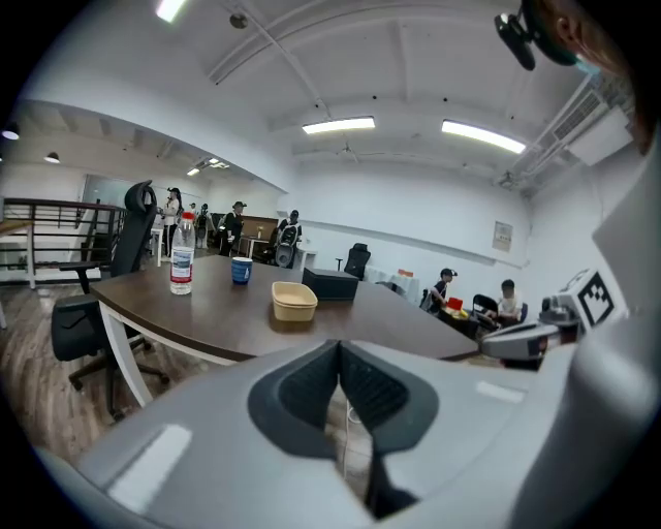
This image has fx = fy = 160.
The camera is separated from point (x=251, y=232) by 4.07 meters.
From the lens, point (x=383, y=235) is about 3.22 meters away.
Along the optical axis, point (x=437, y=252) lies beyond point (x=419, y=341) by 2.40 meters.
